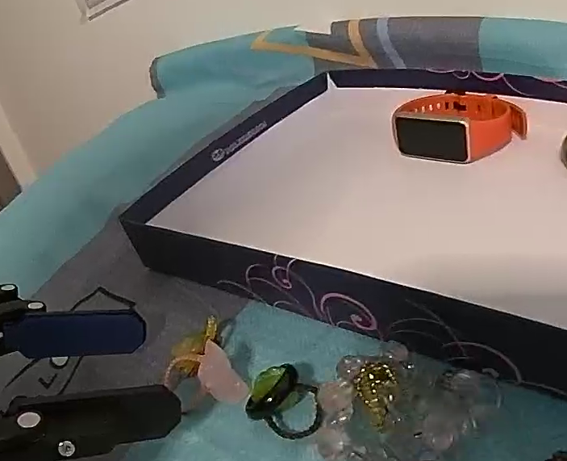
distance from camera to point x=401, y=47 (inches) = 15
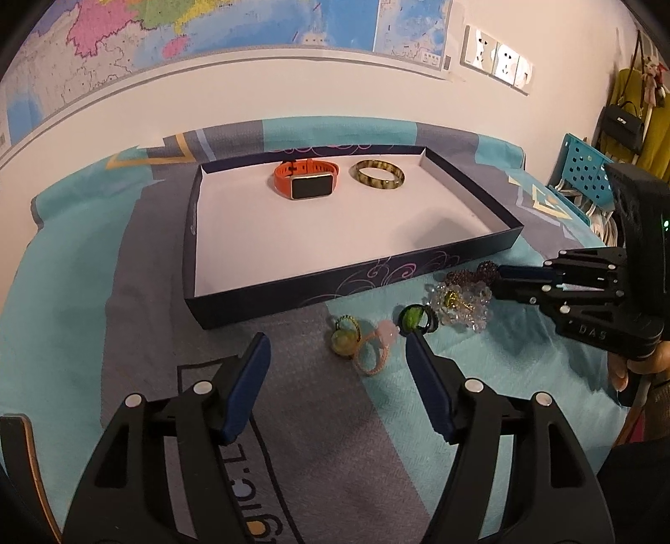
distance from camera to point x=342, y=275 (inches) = 6
